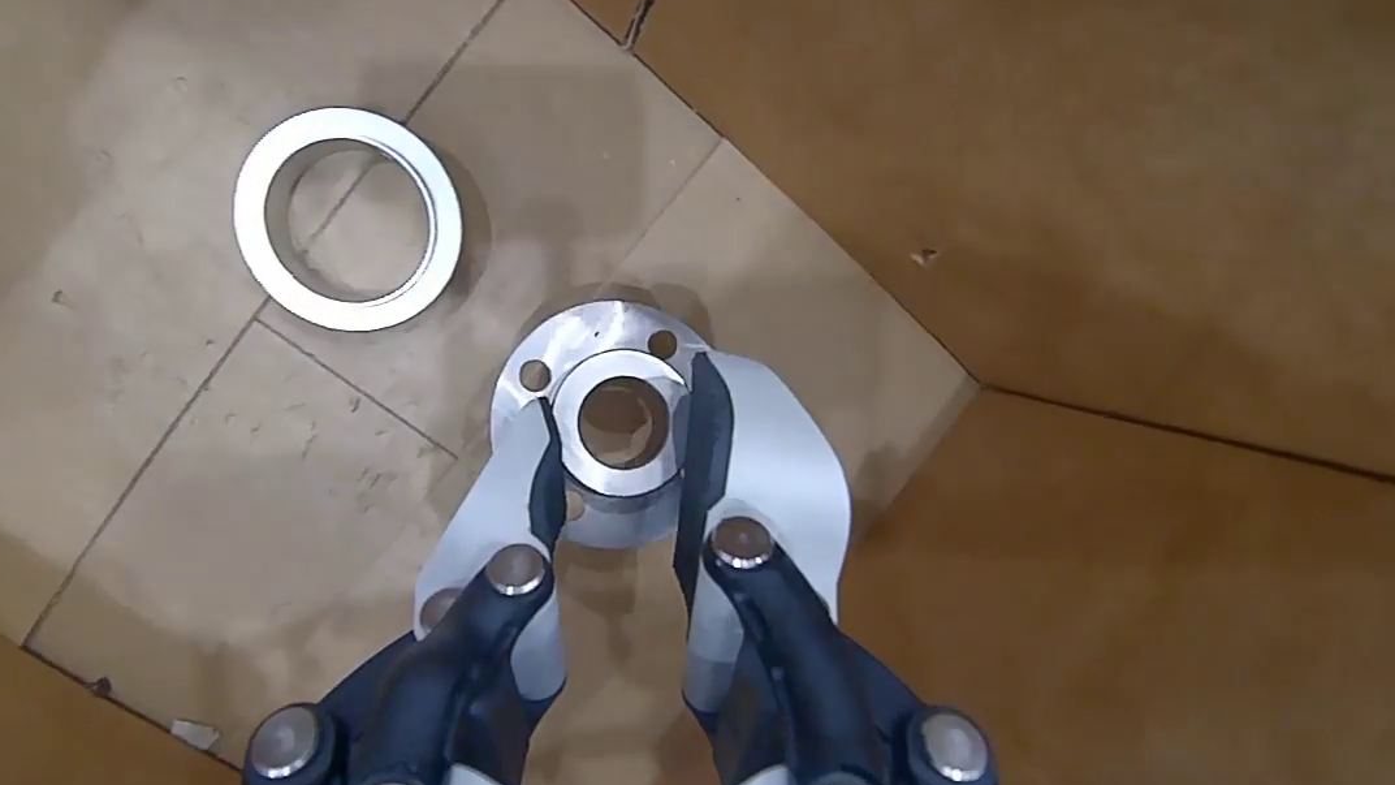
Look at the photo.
What's the actual width across the round silver metal flange near <305, 138>? (Unit: metres) Answer: About 0.052 m.
